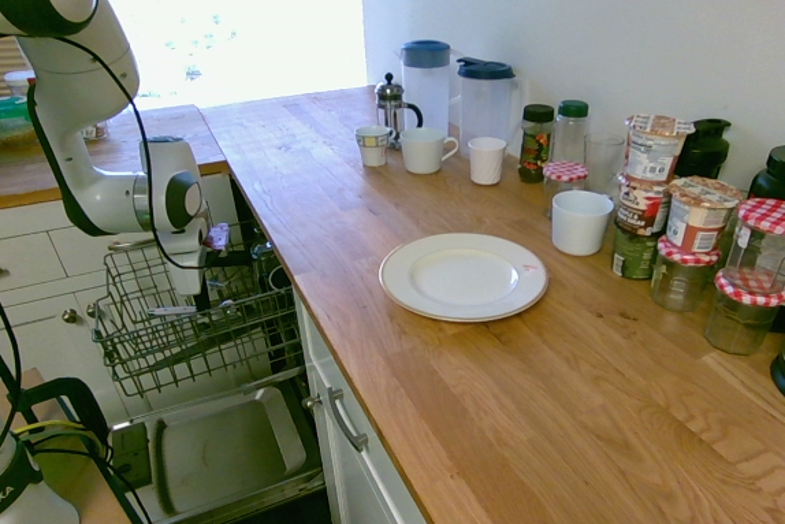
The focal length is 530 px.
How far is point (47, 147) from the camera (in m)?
0.712
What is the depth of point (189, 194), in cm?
84.7
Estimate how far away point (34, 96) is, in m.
0.663
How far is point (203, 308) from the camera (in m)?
1.052
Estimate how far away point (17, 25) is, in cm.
47.9
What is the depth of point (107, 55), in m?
0.618
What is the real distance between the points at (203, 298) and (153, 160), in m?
0.301
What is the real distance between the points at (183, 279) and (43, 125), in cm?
31.3
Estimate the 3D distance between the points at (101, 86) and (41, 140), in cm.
15.1
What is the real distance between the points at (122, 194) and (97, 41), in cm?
25.7
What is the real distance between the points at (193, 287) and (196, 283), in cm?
0.9
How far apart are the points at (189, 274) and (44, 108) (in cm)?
33.0
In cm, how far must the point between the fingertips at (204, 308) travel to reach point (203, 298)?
3.5
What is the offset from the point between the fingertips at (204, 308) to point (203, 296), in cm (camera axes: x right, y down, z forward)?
1.1, -2.6, -3.2
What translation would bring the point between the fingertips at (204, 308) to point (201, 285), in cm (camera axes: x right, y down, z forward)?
1.7, -4.7, -5.0
